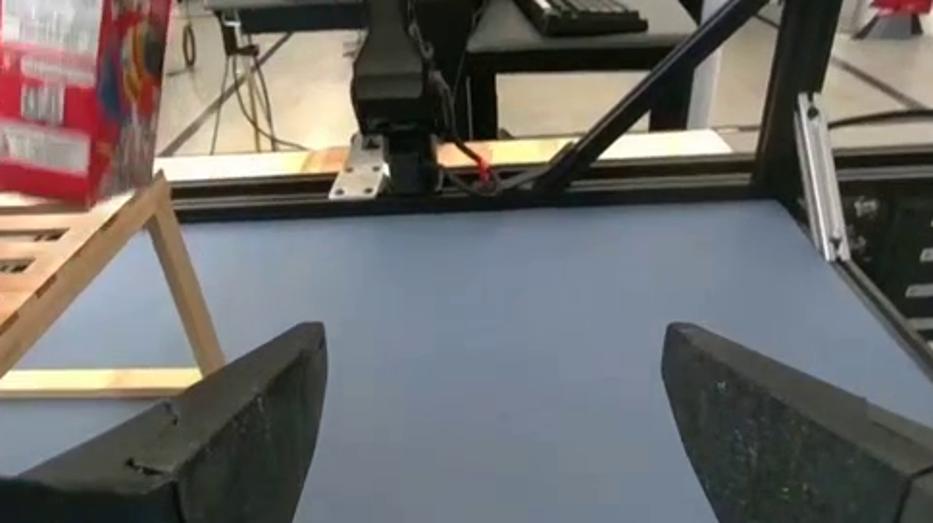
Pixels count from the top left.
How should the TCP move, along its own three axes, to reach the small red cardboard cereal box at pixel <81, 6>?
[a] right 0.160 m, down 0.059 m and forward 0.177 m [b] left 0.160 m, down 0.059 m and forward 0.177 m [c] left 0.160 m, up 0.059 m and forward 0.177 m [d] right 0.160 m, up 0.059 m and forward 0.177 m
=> [c]
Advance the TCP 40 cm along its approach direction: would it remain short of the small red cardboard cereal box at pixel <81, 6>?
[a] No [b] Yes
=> [a]
